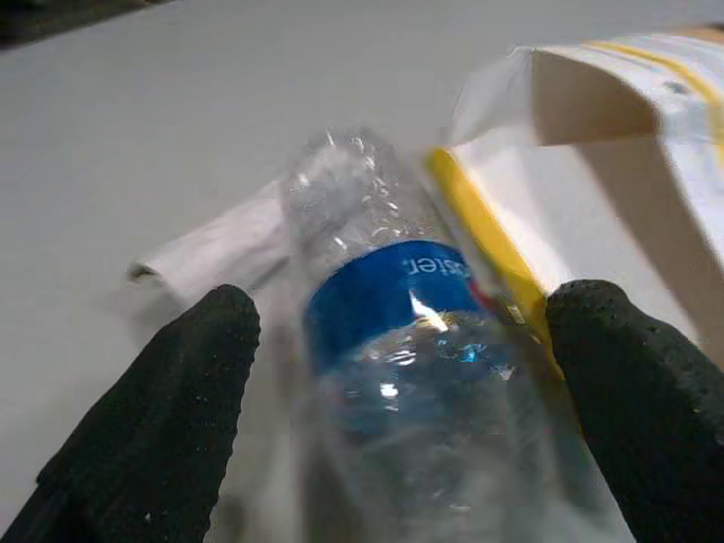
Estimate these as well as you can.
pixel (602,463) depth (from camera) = 7.7 cm.
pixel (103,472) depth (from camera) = 5.5 cm.
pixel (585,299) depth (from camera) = 8.8 cm.
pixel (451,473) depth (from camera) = 9.3 cm.
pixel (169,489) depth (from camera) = 6.3 cm.
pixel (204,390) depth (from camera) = 7.3 cm.
